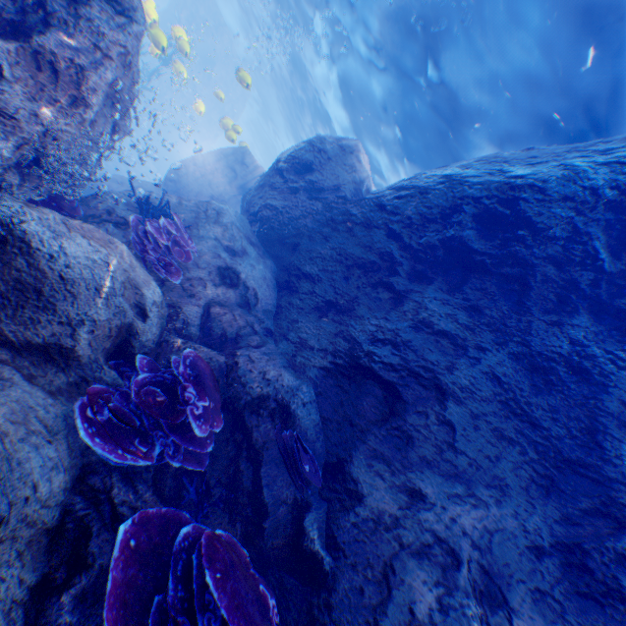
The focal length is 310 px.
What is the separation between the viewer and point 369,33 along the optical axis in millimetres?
12187

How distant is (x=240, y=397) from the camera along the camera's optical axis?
4683 millimetres

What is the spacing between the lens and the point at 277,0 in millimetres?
17329

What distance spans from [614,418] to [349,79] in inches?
675

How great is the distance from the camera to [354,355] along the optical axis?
5062 mm

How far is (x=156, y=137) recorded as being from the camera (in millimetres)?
31794

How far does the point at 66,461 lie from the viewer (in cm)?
260

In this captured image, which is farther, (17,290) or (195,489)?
(195,489)

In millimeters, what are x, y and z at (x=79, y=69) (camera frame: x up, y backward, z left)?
(2909, -3758, 2792)

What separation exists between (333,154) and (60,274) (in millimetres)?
6833

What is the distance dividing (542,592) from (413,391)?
2430 mm

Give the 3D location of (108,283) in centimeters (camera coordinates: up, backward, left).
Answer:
(31, -337, 218)

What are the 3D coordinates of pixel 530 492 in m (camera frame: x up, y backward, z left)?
(-2.30, -4.01, -2.78)

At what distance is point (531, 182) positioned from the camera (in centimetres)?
512

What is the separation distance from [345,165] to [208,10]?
3178cm

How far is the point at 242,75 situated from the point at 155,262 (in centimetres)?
922

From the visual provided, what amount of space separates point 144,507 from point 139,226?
4.14m

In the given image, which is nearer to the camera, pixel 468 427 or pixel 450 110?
pixel 468 427

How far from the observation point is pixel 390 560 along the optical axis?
10.8 ft

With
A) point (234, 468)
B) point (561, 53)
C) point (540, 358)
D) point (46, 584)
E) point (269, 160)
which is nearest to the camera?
point (46, 584)

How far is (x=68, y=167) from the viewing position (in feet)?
14.2

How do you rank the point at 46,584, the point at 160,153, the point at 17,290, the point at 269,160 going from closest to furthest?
the point at 46,584, the point at 17,290, the point at 160,153, the point at 269,160

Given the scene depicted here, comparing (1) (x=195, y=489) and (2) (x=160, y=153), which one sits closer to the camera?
(1) (x=195, y=489)
